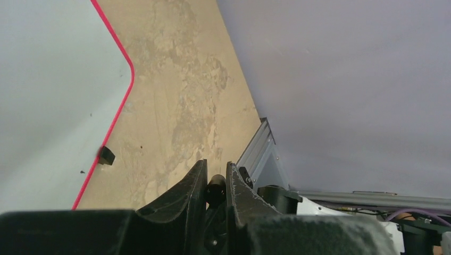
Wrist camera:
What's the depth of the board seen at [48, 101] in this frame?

18.6 cm

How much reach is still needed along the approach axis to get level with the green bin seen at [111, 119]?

I can't tell, because I don't see any green bin.

